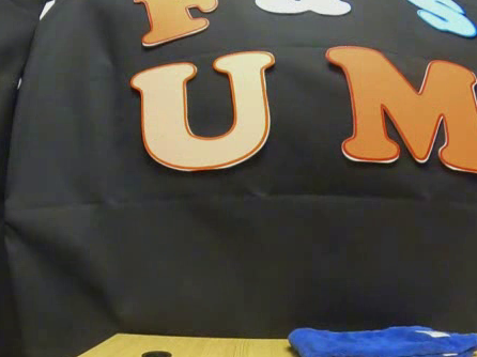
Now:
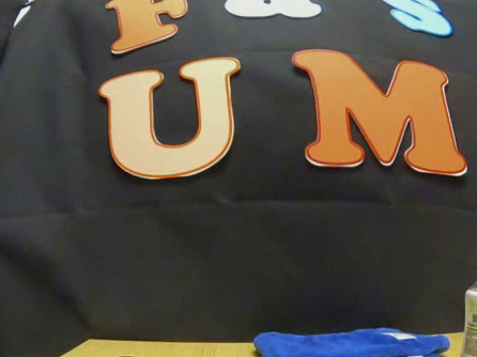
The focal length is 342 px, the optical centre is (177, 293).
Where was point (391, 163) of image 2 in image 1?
[426, 160]
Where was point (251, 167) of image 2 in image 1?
[287, 160]
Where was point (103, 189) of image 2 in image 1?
[135, 181]
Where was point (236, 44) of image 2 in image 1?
[269, 39]
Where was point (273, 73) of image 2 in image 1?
[307, 68]
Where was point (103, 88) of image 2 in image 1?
[135, 79]
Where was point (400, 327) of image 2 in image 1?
[433, 325]
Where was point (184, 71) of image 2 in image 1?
[218, 64]
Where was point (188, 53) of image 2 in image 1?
[221, 47]
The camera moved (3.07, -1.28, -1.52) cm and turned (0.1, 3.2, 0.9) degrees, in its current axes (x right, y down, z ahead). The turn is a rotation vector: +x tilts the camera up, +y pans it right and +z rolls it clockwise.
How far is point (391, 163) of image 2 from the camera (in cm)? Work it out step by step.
In image 1: (426, 160)
Lens distortion: too large to triangulate
Depth by eye: about 54.1 cm
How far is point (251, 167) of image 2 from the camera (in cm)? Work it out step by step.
In image 1: (287, 160)
Lens distortion: too large to triangulate
Depth by eye: about 62.4 cm
